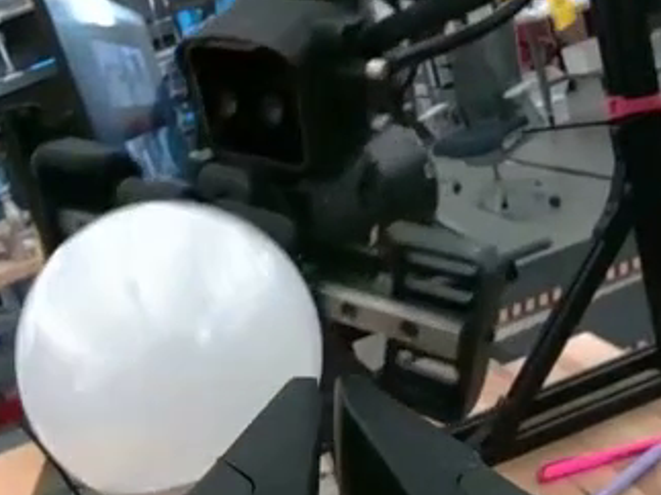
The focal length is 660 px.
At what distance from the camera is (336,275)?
0.741ft

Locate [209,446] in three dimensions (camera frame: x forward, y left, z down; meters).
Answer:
(0.114, 0.022, 0.036)

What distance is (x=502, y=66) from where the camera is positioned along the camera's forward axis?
4.552 m

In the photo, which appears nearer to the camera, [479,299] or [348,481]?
[348,481]

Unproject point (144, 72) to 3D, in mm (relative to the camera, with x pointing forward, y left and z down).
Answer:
(1305, 371, -344)

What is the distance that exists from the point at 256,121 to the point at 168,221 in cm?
11.0

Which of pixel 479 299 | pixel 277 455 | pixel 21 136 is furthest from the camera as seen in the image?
pixel 21 136

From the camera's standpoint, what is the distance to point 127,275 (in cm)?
12.3

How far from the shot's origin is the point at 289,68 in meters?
0.214

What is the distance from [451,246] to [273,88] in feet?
0.257

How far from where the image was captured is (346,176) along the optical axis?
0.246 meters

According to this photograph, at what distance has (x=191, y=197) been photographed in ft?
0.816

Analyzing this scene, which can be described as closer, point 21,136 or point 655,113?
point 655,113

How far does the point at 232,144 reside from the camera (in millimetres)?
239

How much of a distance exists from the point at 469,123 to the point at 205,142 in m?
4.484

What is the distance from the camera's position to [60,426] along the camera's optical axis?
117mm

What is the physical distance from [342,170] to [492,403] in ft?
2.064

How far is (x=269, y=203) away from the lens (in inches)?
9.59

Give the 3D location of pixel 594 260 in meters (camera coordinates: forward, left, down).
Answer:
(0.700, -0.267, 0.015)

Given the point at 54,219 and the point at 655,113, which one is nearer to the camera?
the point at 54,219

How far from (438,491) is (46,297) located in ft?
0.286

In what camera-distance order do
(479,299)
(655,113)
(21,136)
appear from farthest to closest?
(21,136) → (655,113) → (479,299)

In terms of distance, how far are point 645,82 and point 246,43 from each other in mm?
565
